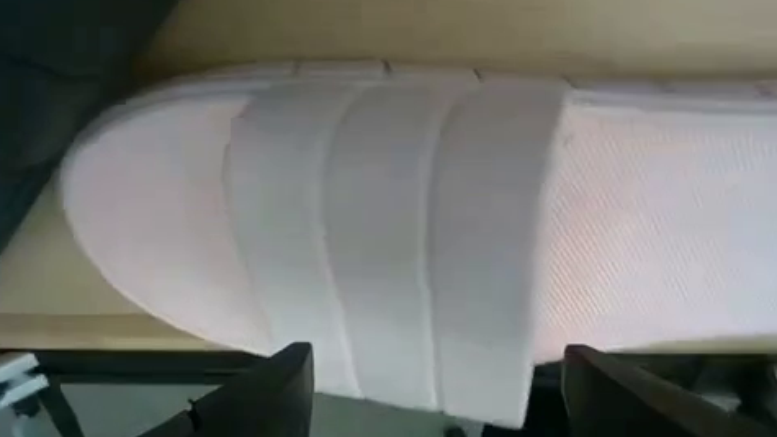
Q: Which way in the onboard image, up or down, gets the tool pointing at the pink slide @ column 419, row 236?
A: up
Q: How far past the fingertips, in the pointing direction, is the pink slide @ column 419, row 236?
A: 22 mm
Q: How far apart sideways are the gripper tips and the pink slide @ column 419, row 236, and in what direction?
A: 4 mm left
